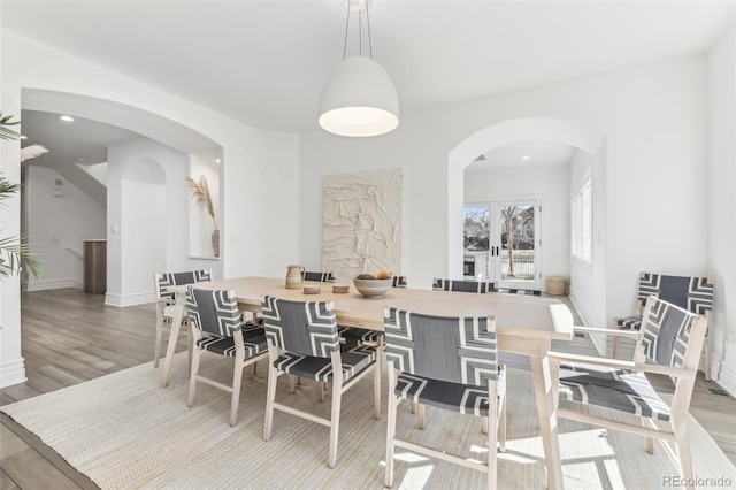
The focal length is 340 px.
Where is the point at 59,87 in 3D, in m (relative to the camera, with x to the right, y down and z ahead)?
(-2.54, -1.29, 2.80)

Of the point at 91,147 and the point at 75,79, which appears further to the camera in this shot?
the point at 91,147

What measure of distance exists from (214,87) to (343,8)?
1.87 m

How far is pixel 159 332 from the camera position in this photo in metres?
2.92

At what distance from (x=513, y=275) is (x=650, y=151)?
4.86m

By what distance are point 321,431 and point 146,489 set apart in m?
0.84

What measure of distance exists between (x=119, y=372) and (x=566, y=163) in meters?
7.75

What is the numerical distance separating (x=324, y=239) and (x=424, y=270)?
147 cm

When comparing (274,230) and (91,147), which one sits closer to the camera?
(274,230)

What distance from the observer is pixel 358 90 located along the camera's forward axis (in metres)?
1.84

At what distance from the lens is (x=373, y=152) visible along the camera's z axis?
431 cm

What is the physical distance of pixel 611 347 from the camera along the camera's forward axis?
10.3 feet

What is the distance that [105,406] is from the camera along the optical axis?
223 cm

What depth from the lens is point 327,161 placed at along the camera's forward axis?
4.68 metres

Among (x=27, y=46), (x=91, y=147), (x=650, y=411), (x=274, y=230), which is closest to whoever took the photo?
(x=650, y=411)

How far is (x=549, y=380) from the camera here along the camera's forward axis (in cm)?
147

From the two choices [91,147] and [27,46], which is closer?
[27,46]

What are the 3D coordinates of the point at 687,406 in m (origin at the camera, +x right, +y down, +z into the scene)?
(1.22, 0.62, 1.31)

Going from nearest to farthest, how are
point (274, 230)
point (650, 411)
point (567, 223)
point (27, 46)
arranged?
point (650, 411) < point (27, 46) < point (274, 230) < point (567, 223)

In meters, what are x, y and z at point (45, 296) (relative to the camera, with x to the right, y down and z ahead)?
(-6.04, 0.96, 6.38)

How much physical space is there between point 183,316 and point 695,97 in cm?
455

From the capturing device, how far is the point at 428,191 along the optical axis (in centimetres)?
397

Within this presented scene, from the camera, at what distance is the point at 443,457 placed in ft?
4.61
